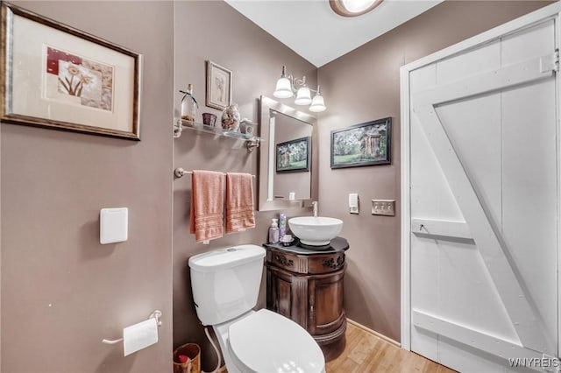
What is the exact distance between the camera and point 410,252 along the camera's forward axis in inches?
63.7

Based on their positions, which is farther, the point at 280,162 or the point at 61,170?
the point at 280,162

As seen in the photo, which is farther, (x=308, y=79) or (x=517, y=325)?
(x=308, y=79)

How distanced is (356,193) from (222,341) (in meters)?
1.48

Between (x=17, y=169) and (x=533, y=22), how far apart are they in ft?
7.73

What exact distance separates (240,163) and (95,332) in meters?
1.14

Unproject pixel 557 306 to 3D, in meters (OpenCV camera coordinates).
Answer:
(1.47, 0.64, 1.13)

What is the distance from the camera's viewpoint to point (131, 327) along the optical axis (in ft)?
2.44

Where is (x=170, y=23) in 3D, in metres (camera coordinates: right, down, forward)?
(-0.44, -0.66, 0.86)

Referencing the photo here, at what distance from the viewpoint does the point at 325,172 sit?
215 cm

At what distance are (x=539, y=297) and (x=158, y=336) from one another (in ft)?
6.33

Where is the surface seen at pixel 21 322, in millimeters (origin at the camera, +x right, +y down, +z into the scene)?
(-718, 378, 593)

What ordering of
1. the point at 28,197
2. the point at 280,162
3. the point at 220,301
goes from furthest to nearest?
the point at 280,162 > the point at 220,301 > the point at 28,197

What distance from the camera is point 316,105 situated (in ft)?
6.26

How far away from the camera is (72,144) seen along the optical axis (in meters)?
0.66

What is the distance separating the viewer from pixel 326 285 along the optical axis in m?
1.52

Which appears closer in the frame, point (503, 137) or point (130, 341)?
point (130, 341)

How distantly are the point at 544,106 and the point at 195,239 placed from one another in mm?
2108

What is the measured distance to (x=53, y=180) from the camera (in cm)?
63

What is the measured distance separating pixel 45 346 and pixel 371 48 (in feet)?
8.31

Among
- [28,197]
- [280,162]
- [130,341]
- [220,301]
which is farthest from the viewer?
[280,162]

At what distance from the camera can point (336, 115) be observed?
207 centimetres

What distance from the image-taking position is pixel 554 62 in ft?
3.67
